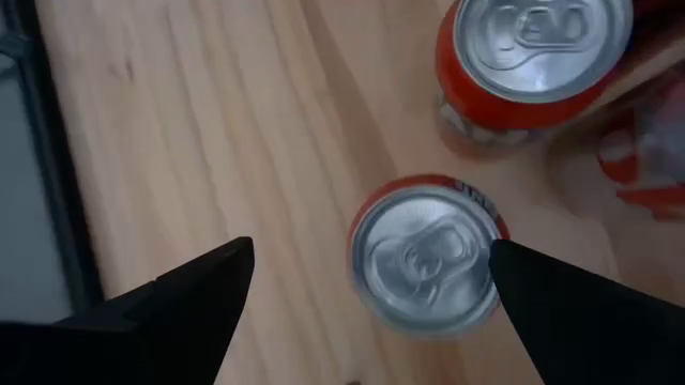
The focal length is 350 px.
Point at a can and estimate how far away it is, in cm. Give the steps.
Location: (429, 225)
Edges: (428, 175), (428, 335)
Span in pixels = 335 - 175 = 160 px
Actual span: about 5.7 cm
Distance = focal length * actual span / span in pixels = 350 * 5.7 / 160 = 12.5 cm
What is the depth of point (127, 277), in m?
0.296
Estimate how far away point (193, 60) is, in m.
0.286
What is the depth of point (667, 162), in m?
0.117
